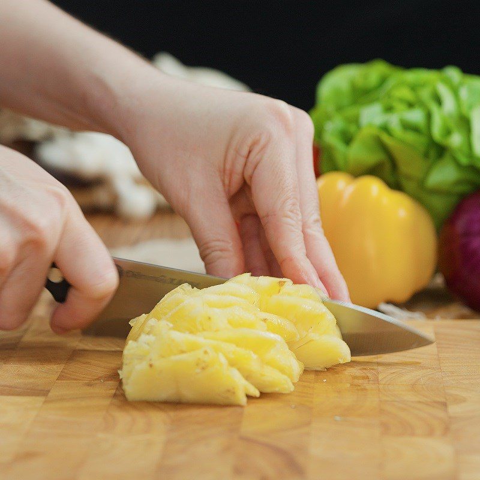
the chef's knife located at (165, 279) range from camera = 59.6 cm
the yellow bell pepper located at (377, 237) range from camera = 73.2 cm
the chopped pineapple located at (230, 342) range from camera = 53.3 cm
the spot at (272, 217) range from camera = 60.0 cm
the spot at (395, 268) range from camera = 72.9 cm
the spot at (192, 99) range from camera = 62.4 cm
